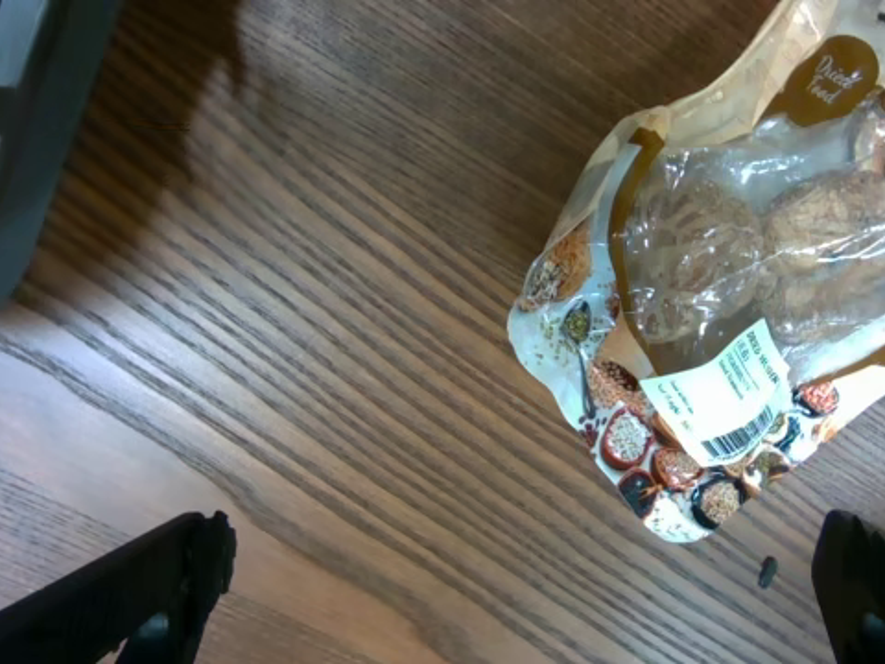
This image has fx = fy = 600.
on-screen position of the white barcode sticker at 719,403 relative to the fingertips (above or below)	above
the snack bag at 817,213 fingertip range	11.3 cm
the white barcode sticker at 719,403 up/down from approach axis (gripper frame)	2.0 cm down
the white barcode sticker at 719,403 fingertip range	9.5 cm
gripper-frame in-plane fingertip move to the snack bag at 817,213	7.5 cm right and 3.3 cm up
